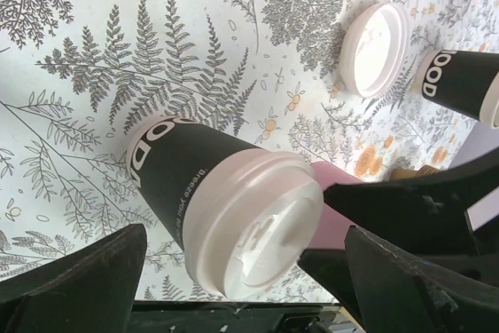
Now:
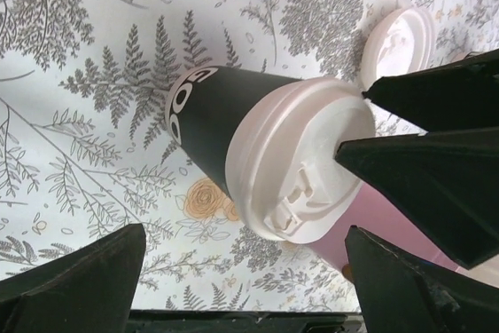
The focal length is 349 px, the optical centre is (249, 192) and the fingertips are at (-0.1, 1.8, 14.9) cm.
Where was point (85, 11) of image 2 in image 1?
out of view
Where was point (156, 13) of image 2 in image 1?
out of view
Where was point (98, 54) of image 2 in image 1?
[78, 34]
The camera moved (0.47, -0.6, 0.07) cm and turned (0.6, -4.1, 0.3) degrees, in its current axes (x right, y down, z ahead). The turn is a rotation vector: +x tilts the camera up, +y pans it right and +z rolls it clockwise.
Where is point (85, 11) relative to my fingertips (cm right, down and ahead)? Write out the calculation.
Match in image 1: out of view, so can't triangulate
Depth by eye ≈ 18.2 cm
Right of the camera ≈ -8.7 cm
Down from the camera ≈ -9.6 cm
Offset = (right, down, depth) − fingertips = (-8.7, -9.6, 18.2) − (-0.1, 1.8, 14.9) = (-8.6, -11.4, 3.3) cm
Between the fingers? no
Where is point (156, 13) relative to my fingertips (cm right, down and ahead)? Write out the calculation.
Match in image 1: out of view, so can't triangulate
Depth by eye ≈ 20.4 cm
Right of the camera = (x − centre x) × depth ÷ focal length = (156 − 249) × 20.4 ÷ 349 = -5.4 cm
Down from the camera = (y − centre y) × depth ÷ focal length = (13 − 192) × 20.4 ÷ 349 = -10.5 cm
Offset = (right, down, depth) − fingertips = (-5.4, -10.5, 20.4) − (-0.1, 1.8, 14.9) = (-5.3, -12.3, 5.5) cm
Between the fingers? no
